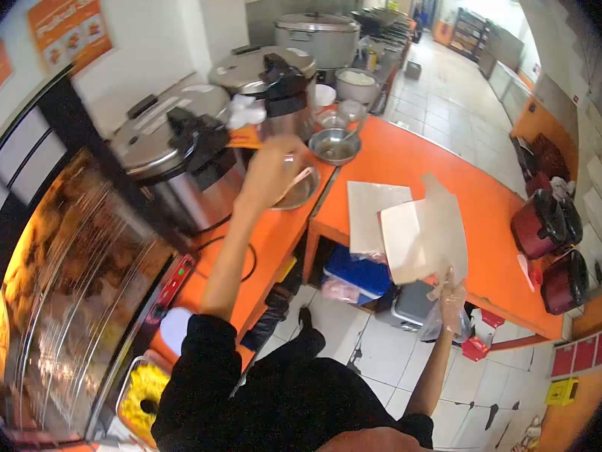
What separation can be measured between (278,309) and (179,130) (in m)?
1.12

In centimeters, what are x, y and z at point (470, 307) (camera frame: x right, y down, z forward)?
(111.5, 53.2, 114.0)

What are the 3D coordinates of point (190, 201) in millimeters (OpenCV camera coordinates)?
(-316, -70, 607)

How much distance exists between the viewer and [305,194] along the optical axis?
794mm

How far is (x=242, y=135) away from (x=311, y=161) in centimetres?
34.6

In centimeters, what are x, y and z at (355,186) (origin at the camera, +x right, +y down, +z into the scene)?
(19.5, -14.1, 79.8)

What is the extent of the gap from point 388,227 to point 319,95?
28.46 inches

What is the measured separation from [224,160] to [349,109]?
2.317 feet

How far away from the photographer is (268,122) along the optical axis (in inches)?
29.75

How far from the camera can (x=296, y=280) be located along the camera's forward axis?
1412mm

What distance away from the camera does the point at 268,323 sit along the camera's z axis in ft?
4.07

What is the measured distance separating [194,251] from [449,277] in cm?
68.7

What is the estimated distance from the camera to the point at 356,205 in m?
0.76

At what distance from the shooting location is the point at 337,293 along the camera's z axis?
3.293ft

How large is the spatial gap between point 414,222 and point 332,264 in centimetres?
55.8

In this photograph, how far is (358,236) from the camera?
0.72 metres

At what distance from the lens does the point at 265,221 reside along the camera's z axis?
0.75 m

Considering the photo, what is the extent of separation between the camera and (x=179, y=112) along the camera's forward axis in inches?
16.13
